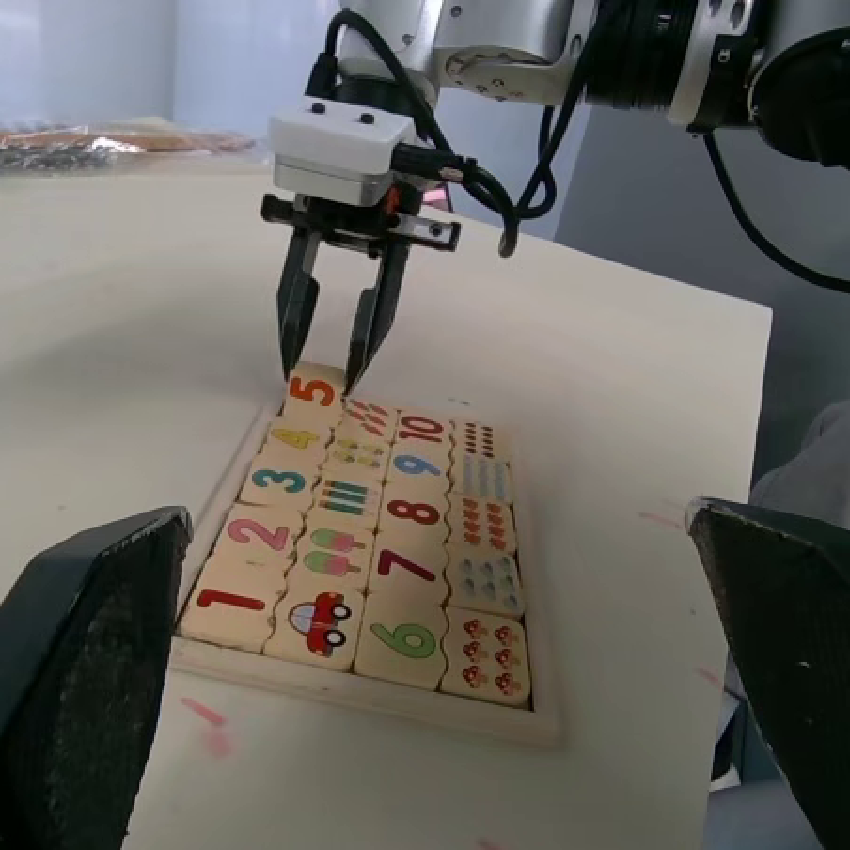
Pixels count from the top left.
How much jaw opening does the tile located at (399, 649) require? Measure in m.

0.026 metres, roughly.

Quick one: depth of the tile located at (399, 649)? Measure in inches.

Depth: 9.2 inches.

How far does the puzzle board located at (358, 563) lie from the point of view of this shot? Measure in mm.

Approximately 266 millimetres.

